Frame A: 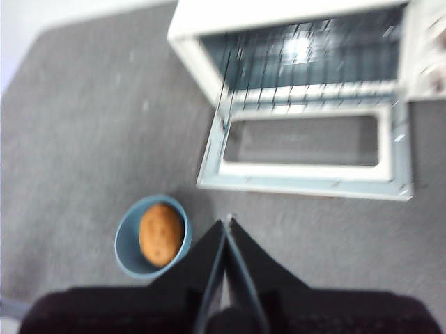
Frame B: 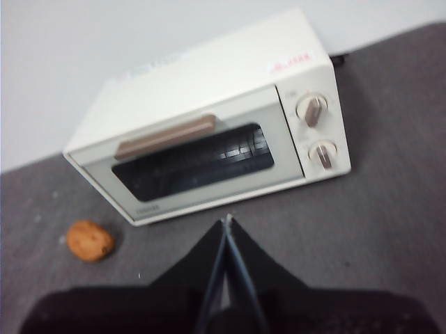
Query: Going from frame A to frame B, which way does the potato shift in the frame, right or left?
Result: Left
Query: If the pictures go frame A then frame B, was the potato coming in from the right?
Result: Yes
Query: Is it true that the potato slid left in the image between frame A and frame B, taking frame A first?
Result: Yes
